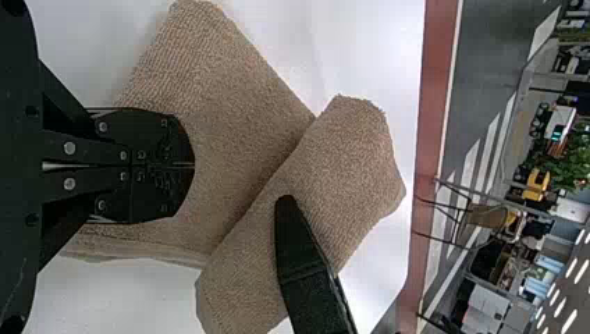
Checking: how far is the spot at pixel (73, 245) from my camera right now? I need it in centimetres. 16.5 cm.
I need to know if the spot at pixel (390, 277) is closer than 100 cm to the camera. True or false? True.
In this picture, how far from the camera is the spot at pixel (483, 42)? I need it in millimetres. 3223 mm.
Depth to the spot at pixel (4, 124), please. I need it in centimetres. 8.6 cm.
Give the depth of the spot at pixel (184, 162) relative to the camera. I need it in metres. 0.179 m.
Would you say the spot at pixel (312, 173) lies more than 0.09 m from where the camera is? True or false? True.
